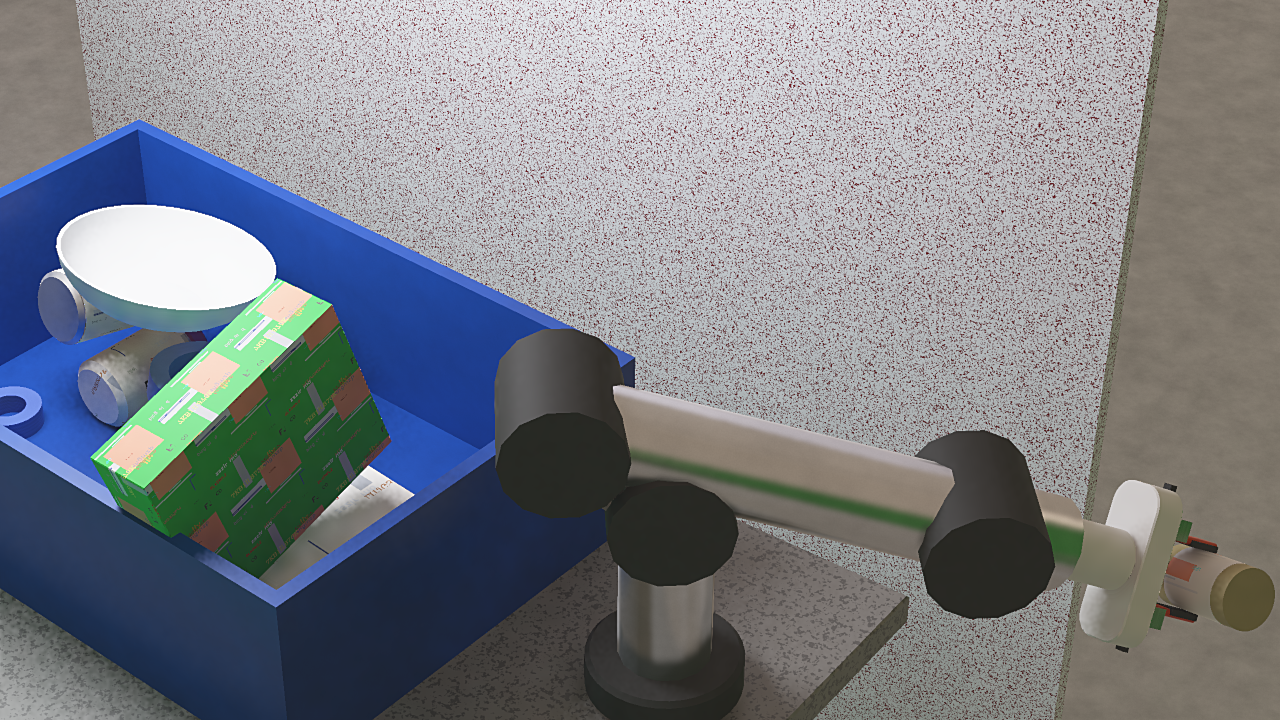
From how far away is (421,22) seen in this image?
2498 millimetres

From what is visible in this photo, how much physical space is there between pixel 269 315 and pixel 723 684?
1.455ft

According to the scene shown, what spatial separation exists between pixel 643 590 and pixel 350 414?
0.895ft

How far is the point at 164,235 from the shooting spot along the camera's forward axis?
217.8 cm

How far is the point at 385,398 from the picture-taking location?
2.214 meters

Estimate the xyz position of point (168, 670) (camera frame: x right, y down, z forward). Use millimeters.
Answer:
(-361, 238, 1878)

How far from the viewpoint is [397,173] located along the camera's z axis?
263.1 centimetres

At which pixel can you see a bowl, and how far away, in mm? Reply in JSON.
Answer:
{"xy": [164, 266], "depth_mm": 2168}

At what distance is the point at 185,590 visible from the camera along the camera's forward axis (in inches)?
71.01

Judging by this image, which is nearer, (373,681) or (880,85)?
(373,681)

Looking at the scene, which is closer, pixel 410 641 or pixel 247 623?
pixel 247 623

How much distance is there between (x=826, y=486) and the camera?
1.747m

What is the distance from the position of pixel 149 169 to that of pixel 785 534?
74.8 centimetres

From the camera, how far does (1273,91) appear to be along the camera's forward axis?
4.601 m

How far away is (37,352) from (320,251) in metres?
0.304

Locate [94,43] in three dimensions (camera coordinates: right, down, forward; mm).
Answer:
(-632, -367, 2841)

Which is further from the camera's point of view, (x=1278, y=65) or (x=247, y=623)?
(x=1278, y=65)

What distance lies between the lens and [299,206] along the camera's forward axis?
216.8 cm
